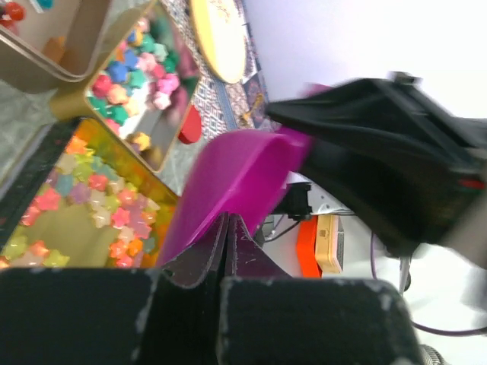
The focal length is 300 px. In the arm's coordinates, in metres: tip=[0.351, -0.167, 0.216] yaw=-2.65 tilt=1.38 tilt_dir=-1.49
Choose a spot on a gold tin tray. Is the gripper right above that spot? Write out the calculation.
Gold tin tray: at (70, 102)
Spot straight below the gripper: (15, 230)
Error right in the image ≈ 0.012 m
Error up in the image ≈ 0.113 m
Image right, in the arm's axes = (cos(yaw), sin(yaw)) = (cos(-2.65), sin(-2.65)) = (-0.882, -0.472)
Image up, in the arm's axes = (-sin(yaw), cos(yaw)) = (0.472, -0.882)
Move = error right * image right + error up * image up = 0.012 * (-0.882, -0.472) + 0.113 * (0.472, -0.882) = (0.043, -0.105) m
Goal = tip + move = (0.351, -0.167) + (0.043, -0.105) = (0.394, -0.272) m
Distance to move = sqrt(0.043^2 + (-0.105)^2) = 0.113 m
Lined up (within 0.02 m)? 0.113 >= 0.02, so no
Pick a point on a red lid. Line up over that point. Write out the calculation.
Red lid: at (192, 129)
Spot straight below the gripper: (15, 230)
Error right in the image ≈ 0.219 m
Error up in the image ≈ 0.176 m
Image right, in the arm's axes = (cos(yaw), sin(yaw)) = (cos(-2.65), sin(-2.65)) = (-0.882, -0.472)
Image up, in the arm's axes = (-sin(yaw), cos(yaw)) = (0.472, -0.882)
Move = error right * image right + error up * image up = 0.219 * (-0.882, -0.472) + 0.176 * (0.472, -0.882) = (-0.110, -0.259) m
Goal = tip + move = (0.351, -0.167) + (-0.110, -0.259) = (0.241, -0.426) m
Distance to move = sqrt((-0.110)^2 + (-0.259)^2) = 0.281 m
Lined up before moving (within 0.02 m)? 0.281 >= 0.02, so no
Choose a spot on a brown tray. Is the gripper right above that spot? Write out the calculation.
Brown tray: at (77, 20)
Spot straight below the gripper: (15, 230)
Error right in the image ≈ 0.012 m
Error up in the image ≈ 0.205 m
Image right, in the arm's axes = (cos(yaw), sin(yaw)) = (cos(-2.65), sin(-2.65)) = (-0.882, -0.472)
Image up, in the arm's axes = (-sin(yaw), cos(yaw)) = (0.472, -0.882)
Move = error right * image right + error up * image up = 0.012 * (-0.882, -0.472) + 0.205 * (0.472, -0.882) = (0.086, -0.186) m
Goal = tip + move = (0.351, -0.167) + (0.086, -0.186) = (0.437, -0.353) m
Distance to move = sqrt(0.086^2 + (-0.186)^2) = 0.205 m
Lined up (within 0.02 m)? 0.205 >= 0.02, so no
